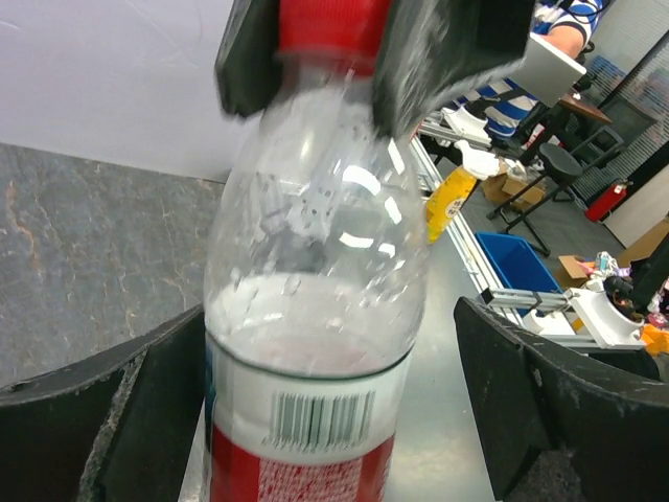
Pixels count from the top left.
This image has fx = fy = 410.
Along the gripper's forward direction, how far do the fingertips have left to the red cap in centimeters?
1 cm.

